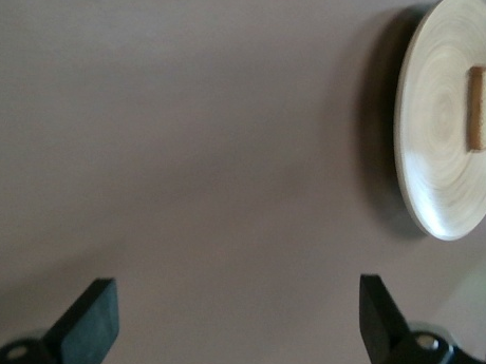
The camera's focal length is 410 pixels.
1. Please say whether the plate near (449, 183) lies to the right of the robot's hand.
Yes.
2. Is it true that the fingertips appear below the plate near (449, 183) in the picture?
Yes.
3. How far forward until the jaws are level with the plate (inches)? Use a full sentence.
Counting only the direction the gripper points, the plate is ahead of the jaw tips by 14.1 in.
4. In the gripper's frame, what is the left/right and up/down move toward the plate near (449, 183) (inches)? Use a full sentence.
The sideways and vertical offset from the gripper's axis to the plate near (449, 183) is 9.7 in right and 1.5 in down.
